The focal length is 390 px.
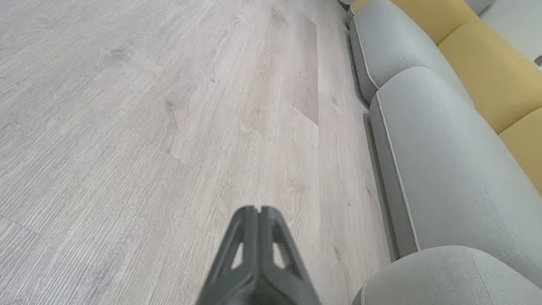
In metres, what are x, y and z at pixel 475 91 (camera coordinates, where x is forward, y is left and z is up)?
(2.230, -1.163, 0.345)

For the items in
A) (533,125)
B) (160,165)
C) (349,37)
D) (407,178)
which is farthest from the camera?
(349,37)

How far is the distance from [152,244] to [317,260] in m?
0.42

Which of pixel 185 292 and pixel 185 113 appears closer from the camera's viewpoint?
pixel 185 292

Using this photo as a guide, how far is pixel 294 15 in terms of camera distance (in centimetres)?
224.8

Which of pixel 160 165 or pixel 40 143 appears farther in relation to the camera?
pixel 160 165

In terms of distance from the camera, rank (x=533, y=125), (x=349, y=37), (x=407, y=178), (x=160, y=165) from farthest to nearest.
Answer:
1. (x=349, y=37)
2. (x=533, y=125)
3. (x=407, y=178)
4. (x=160, y=165)

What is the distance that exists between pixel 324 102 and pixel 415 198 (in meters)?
0.62

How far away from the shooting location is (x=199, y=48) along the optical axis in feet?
4.10

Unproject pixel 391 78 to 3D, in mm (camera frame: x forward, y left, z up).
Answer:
(1905, -579, 359)

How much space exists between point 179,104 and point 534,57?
2519 mm

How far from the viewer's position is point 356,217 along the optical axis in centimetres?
120.0

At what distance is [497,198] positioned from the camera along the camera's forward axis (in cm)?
103.1

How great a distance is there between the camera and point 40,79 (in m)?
0.76

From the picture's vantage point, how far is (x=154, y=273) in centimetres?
63.7

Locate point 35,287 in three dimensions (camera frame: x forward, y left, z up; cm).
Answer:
(50.8, 31.7, -18.2)

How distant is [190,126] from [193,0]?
72.8 centimetres

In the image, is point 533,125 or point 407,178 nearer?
point 407,178

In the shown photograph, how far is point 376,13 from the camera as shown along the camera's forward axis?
8.195 ft

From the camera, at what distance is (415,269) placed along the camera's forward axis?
0.70 m

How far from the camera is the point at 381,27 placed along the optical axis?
2.28m

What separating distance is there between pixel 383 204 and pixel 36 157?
1.10 metres

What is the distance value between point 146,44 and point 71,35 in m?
0.21
